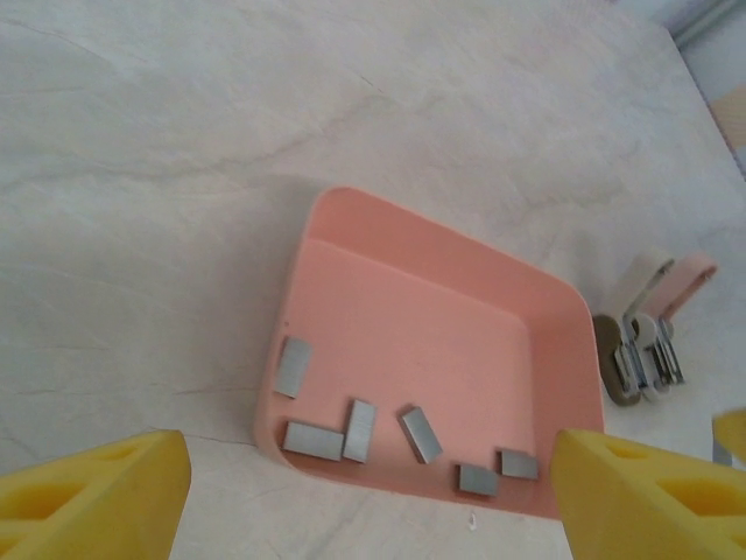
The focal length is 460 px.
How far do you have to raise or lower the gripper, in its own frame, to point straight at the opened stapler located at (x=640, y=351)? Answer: 116 mm down
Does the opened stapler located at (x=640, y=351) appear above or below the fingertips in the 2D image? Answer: above
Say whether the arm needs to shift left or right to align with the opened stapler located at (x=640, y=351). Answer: right
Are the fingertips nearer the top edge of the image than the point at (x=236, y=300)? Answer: no
